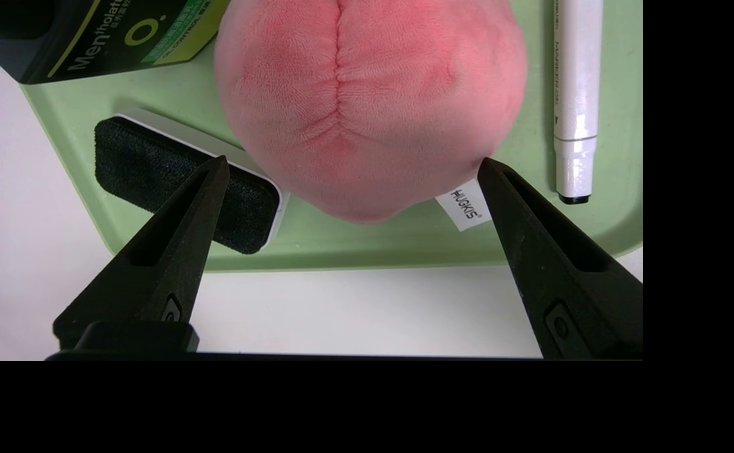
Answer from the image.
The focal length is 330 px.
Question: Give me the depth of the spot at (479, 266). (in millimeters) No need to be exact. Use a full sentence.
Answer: The scene depth at the spot at (479, 266) is 213 mm.

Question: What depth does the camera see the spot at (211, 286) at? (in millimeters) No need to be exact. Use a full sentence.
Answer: From the viewpoint of this photo, the spot at (211, 286) is 284 mm away.

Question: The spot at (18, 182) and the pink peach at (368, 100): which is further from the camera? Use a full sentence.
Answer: Between the spot at (18, 182) and the pink peach at (368, 100), the more distant from the lens is the spot at (18, 182).

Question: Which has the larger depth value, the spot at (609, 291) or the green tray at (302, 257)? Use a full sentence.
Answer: Depth comparison of the spot at (609, 291) and the green tray at (302, 257): the farther is the green tray at (302, 257).

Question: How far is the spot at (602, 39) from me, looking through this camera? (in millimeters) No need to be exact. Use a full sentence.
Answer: The spot at (602, 39) appears at a camera distance of 150 mm.

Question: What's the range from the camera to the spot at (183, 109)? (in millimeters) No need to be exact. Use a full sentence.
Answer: Looking through the camera, the spot at (183, 109) is about 219 mm away.

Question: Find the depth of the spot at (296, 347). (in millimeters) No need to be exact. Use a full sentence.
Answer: Seen from the camera, the spot at (296, 347) lies at a depth of 289 mm.

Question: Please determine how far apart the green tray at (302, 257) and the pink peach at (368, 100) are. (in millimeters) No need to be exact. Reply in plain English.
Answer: Straight-line distance, the green tray at (302, 257) to the pink peach at (368, 100): 161 mm.

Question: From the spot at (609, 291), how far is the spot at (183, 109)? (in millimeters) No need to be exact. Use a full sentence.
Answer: Going straight from the spot at (609, 291) to the spot at (183, 109) covers 228 mm.

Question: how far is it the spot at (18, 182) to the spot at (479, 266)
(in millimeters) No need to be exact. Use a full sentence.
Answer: The distance of the spot at (18, 182) from the spot at (479, 266) is about 392 mm.

